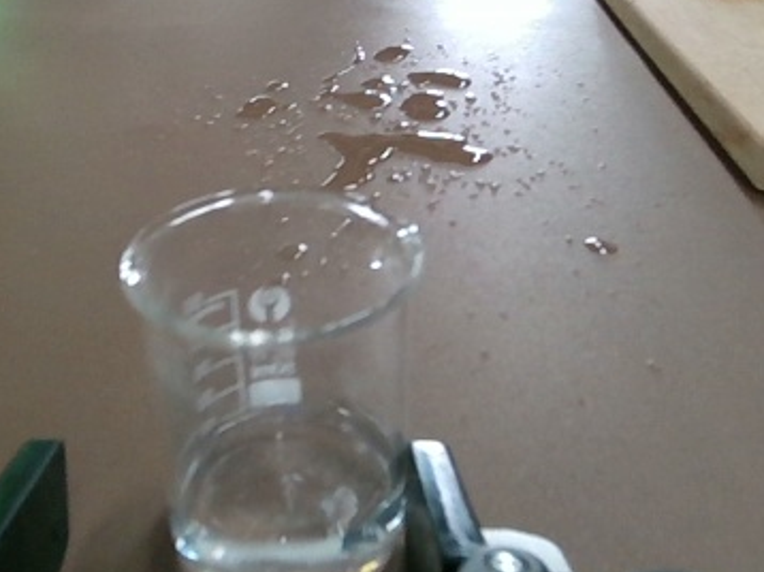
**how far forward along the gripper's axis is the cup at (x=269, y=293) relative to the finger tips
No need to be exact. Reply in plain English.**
Only counting the approach direction, the cup at (x=269, y=293) is forward of the fingertip plane by 7 cm.

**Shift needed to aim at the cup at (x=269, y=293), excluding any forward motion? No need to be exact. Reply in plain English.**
In the wrist camera view, aligning the jaws with the cup at (x=269, y=293) takes a move of 0 cm to the right and 2 cm up.

